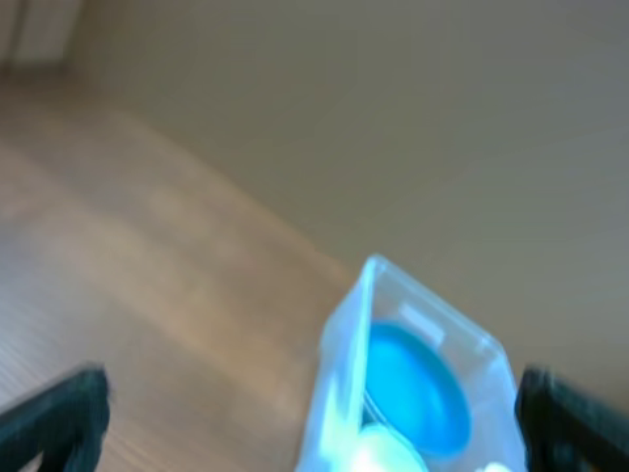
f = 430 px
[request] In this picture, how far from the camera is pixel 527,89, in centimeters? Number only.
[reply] 61.8
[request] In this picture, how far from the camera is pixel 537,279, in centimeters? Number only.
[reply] 75.5
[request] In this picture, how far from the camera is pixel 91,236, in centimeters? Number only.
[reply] 52.8
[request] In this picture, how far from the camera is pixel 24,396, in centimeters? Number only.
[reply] 36.0
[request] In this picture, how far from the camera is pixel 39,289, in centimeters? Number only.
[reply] 43.8
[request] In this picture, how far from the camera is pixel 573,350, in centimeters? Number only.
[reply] 80.5
